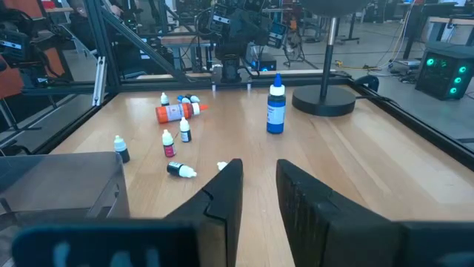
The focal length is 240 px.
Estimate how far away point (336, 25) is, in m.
0.527
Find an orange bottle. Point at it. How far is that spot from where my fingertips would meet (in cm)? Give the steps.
Where the fingertips would meet: pixel (260, 175), depth ≈ 10.9 cm
Orange bottle: pixel (170, 113), depth ≈ 53.0 cm
Ahead = object depth − fingertip depth = 53.0 − 10.9 = 42.1 cm
Right of the fingertips ≈ -15.7 cm
Down from the fingertips ≈ -6.3 cm
Straight-line distance = √(ahead² + right² + down²) = √(42.1² + (-15.7)² + (-6.3)²) = 45.4 cm
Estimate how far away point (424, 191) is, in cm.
33.8
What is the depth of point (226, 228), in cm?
6.1
